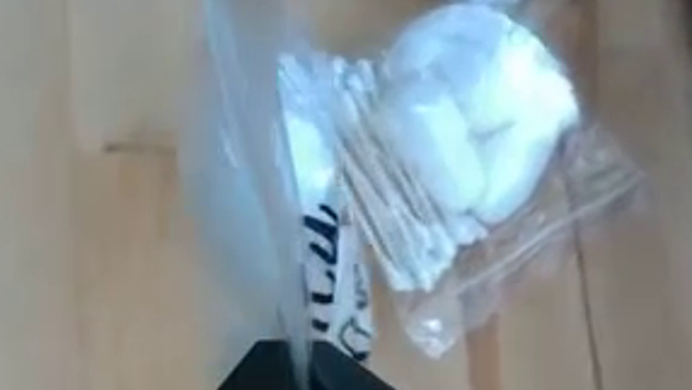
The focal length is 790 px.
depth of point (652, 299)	0.295 m
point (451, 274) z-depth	0.283 m
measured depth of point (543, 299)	0.288 m
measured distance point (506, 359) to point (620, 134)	0.094 m
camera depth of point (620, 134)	0.308 m
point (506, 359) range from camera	0.281 m
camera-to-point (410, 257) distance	0.273 m
